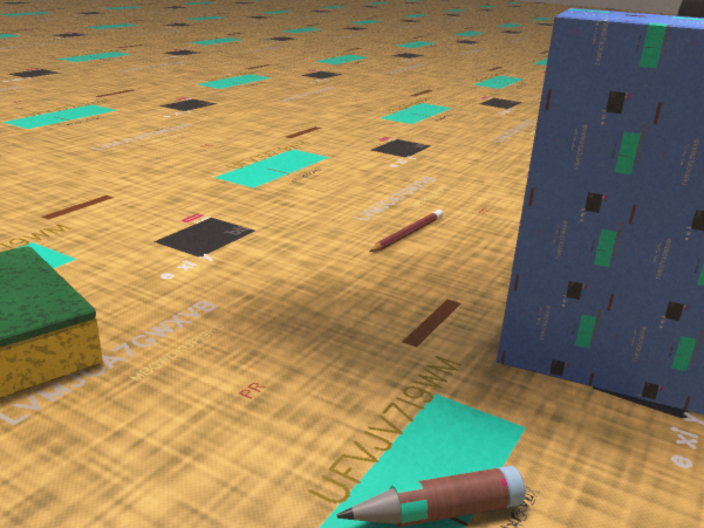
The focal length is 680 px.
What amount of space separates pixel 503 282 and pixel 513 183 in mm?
263

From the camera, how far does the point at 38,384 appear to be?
0.383 m

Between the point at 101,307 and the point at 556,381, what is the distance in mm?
308

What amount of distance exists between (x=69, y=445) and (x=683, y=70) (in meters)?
0.354

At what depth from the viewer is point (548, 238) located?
383 mm

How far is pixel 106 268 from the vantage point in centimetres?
52.3

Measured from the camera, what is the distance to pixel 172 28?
1.871 metres

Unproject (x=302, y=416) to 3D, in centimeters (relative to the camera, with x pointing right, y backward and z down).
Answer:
(-2.7, -37.0, 8.4)

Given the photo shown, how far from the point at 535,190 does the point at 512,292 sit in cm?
6.5

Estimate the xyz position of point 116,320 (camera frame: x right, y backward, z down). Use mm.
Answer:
(-158, -454, 38)

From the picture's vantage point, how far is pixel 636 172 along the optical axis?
13.85 inches

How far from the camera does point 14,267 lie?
0.434 m

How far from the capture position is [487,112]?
1091 mm

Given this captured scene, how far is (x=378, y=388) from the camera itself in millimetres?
397

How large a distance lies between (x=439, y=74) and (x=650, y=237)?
1.107 metres

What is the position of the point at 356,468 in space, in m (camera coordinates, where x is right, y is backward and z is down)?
(0.002, -0.334, 0.102)

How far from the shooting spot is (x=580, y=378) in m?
0.408
